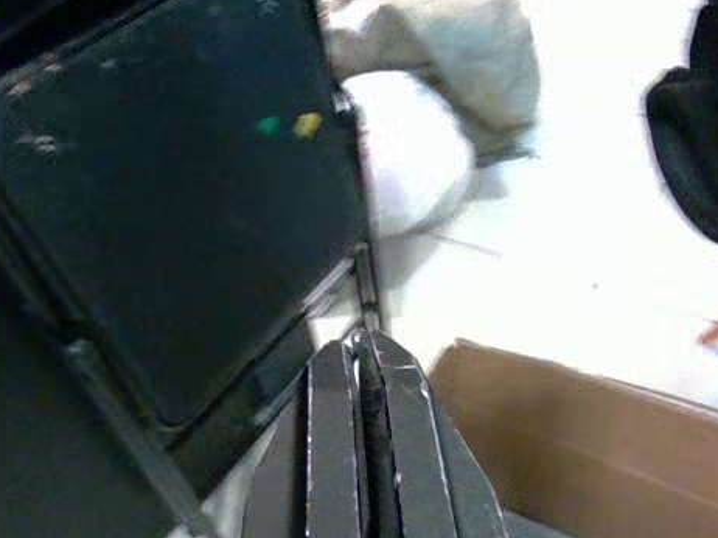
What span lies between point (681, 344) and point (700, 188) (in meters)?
0.45

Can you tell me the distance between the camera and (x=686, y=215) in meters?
0.66

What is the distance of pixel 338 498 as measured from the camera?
71 mm

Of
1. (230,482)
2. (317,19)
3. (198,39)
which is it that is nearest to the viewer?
(198,39)

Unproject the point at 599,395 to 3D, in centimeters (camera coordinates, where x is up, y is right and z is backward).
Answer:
(-9.8, 18.4, -50.2)

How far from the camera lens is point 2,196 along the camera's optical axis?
44.9 cm

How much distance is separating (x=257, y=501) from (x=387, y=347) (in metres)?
0.03

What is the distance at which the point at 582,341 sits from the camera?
1054 mm

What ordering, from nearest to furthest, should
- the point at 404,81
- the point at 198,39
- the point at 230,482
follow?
the point at 198,39 → the point at 230,482 → the point at 404,81

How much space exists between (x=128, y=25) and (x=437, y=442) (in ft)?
1.69

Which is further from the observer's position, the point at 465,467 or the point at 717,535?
the point at 717,535

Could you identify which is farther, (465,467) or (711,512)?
(711,512)

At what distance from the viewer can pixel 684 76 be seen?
2.213 ft

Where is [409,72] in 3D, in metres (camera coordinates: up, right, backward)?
(0.374, 0.095, -1.242)

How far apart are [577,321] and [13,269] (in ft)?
2.91

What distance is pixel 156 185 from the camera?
0.55 meters

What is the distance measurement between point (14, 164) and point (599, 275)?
97.7cm

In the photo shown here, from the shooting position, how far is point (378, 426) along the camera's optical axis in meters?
0.08

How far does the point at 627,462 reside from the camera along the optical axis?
1.744 ft

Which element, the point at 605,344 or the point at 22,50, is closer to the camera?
the point at 22,50

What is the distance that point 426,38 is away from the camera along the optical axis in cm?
119.5

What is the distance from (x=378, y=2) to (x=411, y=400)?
4.169 ft

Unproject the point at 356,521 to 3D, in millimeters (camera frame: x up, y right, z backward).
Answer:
(-27, 0, -68)
